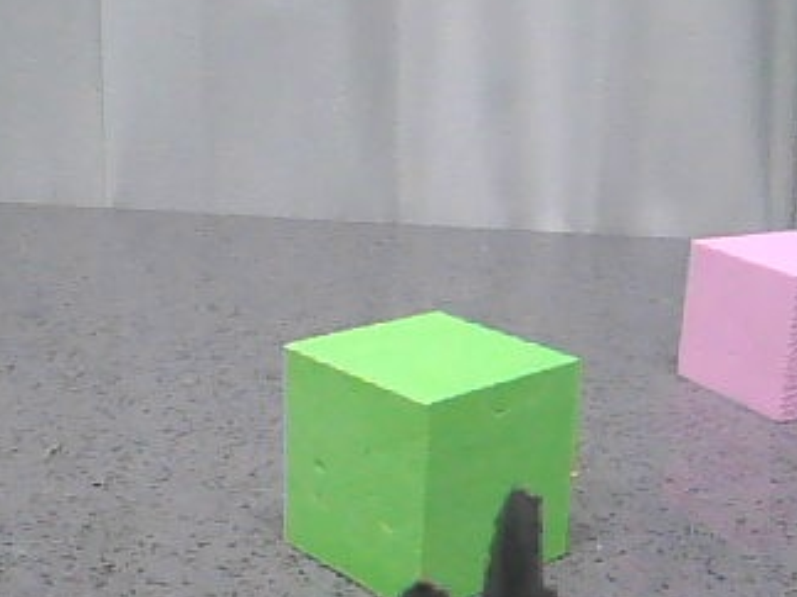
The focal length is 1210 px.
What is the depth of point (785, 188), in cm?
79.4
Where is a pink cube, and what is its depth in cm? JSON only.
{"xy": [790, 312], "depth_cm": 46.4}
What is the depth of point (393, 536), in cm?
32.3
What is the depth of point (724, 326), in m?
0.498
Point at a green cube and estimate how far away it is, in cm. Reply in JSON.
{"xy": [418, 418], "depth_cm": 30.5}
